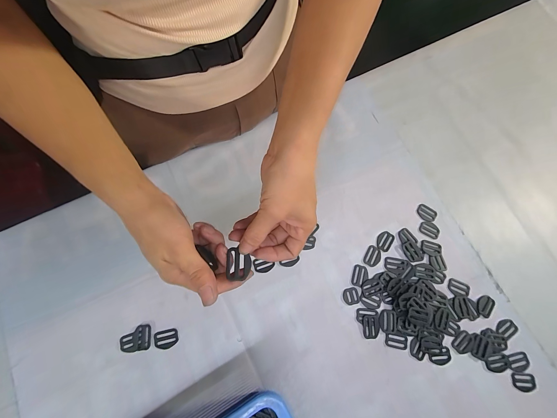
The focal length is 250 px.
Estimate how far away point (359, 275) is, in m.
0.39
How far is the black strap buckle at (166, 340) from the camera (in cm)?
35.3
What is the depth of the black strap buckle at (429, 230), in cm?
41.5
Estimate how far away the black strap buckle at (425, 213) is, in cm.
42.4
